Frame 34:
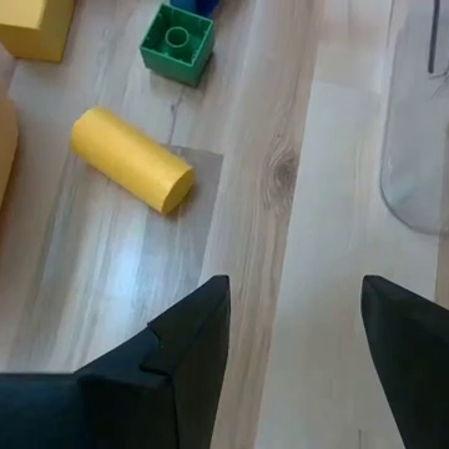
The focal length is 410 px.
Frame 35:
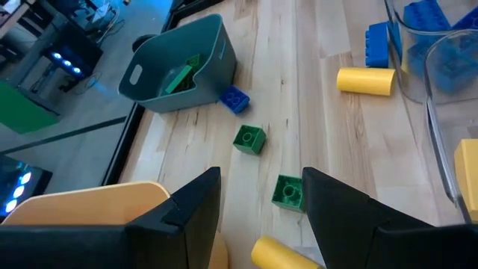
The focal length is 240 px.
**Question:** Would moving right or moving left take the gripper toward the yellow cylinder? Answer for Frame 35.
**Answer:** Right.

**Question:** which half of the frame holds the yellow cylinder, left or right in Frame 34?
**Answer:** Left.

